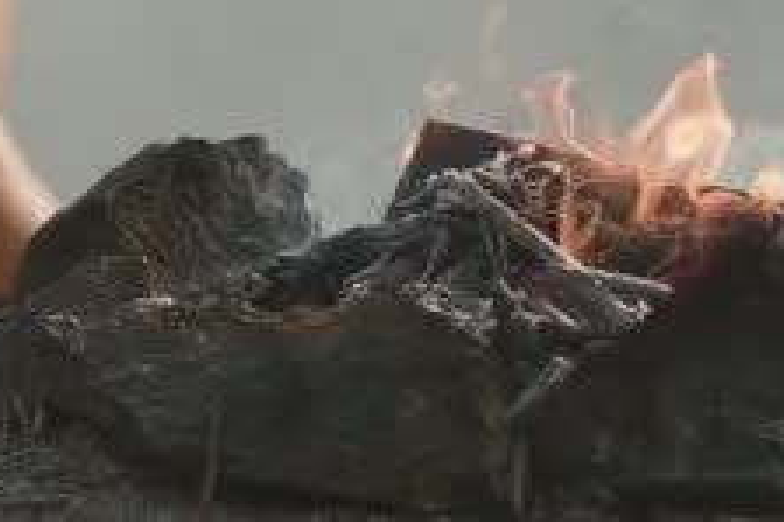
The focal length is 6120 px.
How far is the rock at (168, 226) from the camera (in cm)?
565.2
